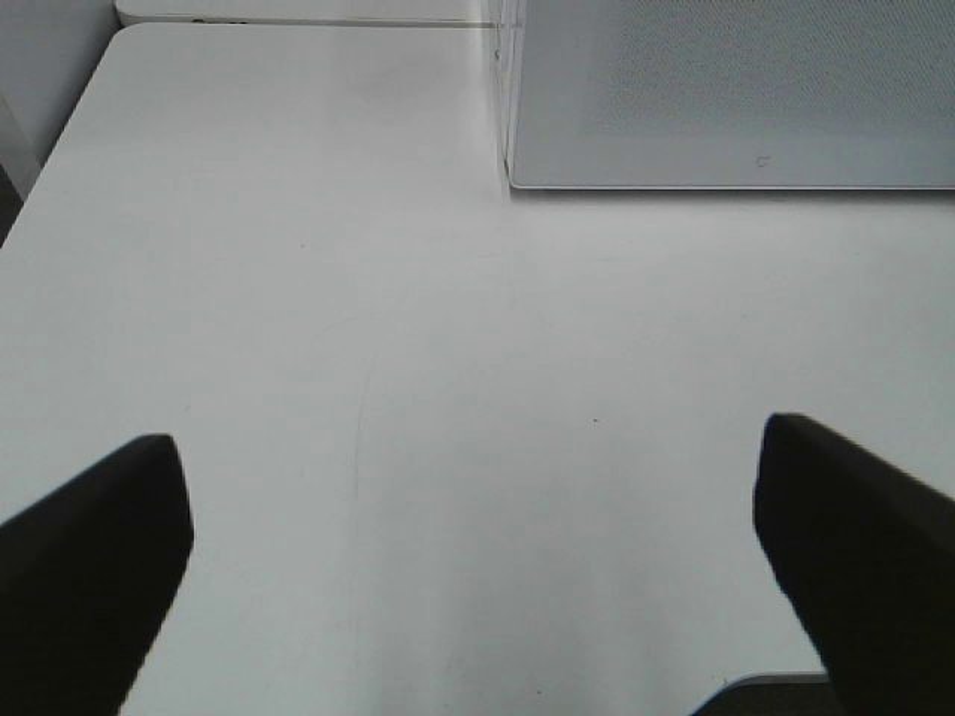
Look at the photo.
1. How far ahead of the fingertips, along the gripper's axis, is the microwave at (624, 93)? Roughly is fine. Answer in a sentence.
Ignoring sideways offset, the microwave at (624, 93) is ahead of the fingertips along the gripper's pointing direction by 16 in.
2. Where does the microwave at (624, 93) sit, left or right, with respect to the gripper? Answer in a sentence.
Measured against the claw, the microwave at (624, 93) lies right.
